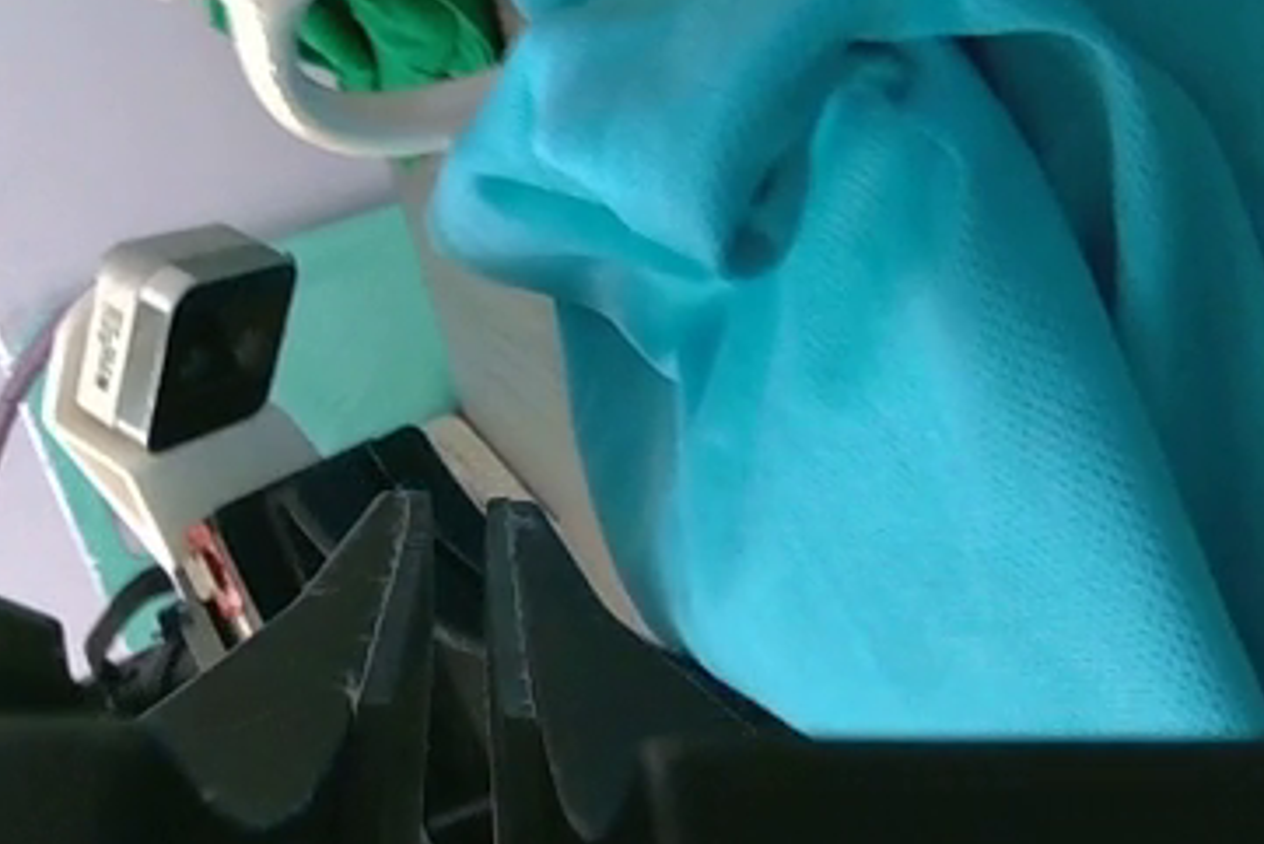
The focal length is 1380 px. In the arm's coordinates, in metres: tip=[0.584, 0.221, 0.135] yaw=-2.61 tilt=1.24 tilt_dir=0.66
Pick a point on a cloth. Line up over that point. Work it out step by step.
Cloth: at (961, 218)
Where the gripper would land: (902, 372)
Error right in the image ≈ -0.008 m, after correcting for the viewing angle (in raw pixels, the point is right of the landing spot)
Error up in the image ≈ 0.018 m
Image right, in the arm's axes = (cos(yaw), sin(yaw)) = (cos(-2.61), sin(-2.61)) = (-0.862, -0.507)
Image up, in the arm's axes = (-sin(yaw), cos(yaw)) = (0.507, -0.862)
Move = error right × image right + error up × image up = -0.008 × (-0.862, -0.507) + 0.018 × (0.507, -0.862) = (0.016, -0.011) m
Target = tip + move = (0.584, 0.221) + (0.016, -0.011) = (0.600, 0.210) m
Length of the move = √(0.016² + (-0.011)²) = 0.019 m
Lined up before moving (within 0.02 m)? 0.019 < 0.02, so yes
